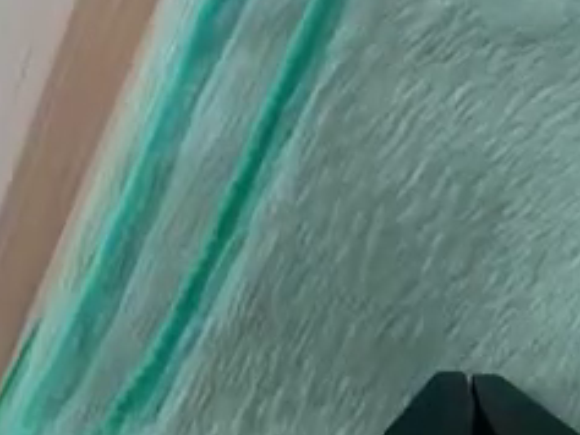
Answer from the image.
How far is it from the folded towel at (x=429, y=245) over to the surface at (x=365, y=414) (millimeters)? roughly 29 mm
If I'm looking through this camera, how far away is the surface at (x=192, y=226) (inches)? roughly 5.5 in
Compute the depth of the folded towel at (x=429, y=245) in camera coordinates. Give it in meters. roughly 0.127 m
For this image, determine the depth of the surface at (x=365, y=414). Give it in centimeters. roughly 12.1 cm
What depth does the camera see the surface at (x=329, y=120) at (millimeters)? roughly 140 mm
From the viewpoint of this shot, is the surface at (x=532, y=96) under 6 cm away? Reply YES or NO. NO
